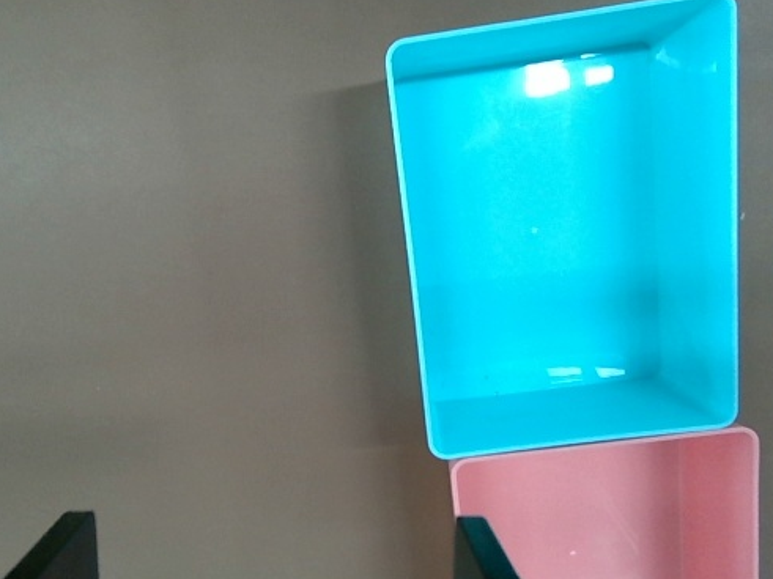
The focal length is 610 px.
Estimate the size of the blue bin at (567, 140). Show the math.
Physical size ≈ 32.1 cm
Edge pixels: (558, 16), (606, 438)
Apparent size = √((606 - 558)² + (438 - 16)²) = 425 px
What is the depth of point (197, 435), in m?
0.596
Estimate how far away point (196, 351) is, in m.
0.579
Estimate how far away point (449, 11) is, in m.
0.509
